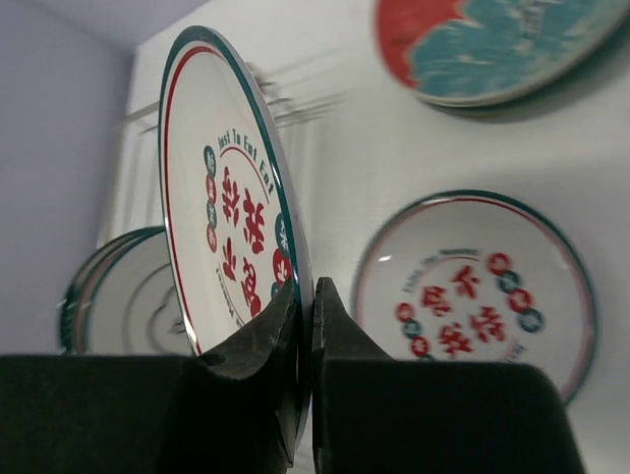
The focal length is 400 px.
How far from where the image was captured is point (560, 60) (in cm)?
27.5

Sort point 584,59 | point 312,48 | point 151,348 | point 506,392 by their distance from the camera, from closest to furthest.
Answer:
1. point 506,392
2. point 584,59
3. point 151,348
4. point 312,48

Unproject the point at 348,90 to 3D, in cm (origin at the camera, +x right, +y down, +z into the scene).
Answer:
(3.8, -16.6, 45.0)

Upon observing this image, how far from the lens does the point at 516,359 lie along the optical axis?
0.299 metres

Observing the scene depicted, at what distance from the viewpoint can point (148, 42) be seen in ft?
2.666

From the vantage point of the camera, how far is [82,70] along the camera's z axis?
81.3 cm

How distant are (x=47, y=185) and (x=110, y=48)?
324 millimetres

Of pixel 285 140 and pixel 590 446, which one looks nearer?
pixel 590 446

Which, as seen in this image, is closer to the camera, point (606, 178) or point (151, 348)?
point (606, 178)

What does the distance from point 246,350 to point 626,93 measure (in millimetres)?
336

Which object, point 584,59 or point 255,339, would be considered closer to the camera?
point 255,339

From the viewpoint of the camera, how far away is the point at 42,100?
0.760 m

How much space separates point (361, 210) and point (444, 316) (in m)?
0.137

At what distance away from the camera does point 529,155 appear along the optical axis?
31.6cm

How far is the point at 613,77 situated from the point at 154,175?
66.5cm

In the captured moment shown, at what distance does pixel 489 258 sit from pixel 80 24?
888 mm

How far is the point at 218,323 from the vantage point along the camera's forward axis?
24.7 centimetres

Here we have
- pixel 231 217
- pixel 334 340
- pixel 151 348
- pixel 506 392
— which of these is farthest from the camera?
pixel 151 348

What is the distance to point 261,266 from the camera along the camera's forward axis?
190 mm

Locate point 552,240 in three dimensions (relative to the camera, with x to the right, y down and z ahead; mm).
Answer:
(179, 2, 295)

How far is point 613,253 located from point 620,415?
108 mm

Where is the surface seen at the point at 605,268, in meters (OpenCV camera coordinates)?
(0.205, 0.022, 0.274)

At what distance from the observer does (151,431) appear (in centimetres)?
3.0
